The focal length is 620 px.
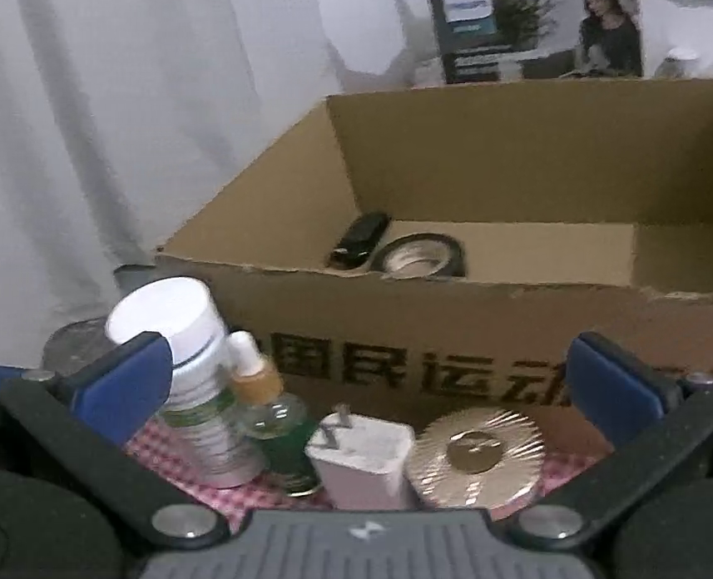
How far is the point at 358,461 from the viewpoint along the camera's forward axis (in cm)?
26.1

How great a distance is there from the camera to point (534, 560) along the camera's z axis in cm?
5.2

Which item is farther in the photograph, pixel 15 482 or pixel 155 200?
pixel 155 200

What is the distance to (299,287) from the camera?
276 millimetres

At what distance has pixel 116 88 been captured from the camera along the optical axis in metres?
1.259

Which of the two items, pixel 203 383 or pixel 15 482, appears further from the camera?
pixel 203 383

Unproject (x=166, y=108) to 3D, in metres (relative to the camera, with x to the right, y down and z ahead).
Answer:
(-0.455, -0.420, 1.385)

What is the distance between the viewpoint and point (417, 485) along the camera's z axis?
9.84 inches

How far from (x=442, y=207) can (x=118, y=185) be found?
1051mm

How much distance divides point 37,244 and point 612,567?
133.4cm

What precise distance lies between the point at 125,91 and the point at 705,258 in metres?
1.252

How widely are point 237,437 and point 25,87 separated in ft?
3.584

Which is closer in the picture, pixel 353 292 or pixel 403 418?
pixel 353 292

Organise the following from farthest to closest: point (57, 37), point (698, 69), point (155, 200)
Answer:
point (698, 69)
point (155, 200)
point (57, 37)

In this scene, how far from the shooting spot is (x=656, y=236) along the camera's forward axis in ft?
1.314

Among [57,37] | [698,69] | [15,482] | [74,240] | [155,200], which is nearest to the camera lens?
[15,482]

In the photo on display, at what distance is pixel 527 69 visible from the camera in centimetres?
121.8

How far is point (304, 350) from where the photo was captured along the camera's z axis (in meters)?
0.306

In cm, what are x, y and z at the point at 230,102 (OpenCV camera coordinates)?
(-32.7, -47.6, 152.9)

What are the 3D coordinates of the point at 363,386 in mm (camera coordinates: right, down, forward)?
(3, 48, 306)

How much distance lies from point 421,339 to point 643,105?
0.235m

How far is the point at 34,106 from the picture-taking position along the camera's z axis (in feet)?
3.630

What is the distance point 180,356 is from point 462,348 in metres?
0.123
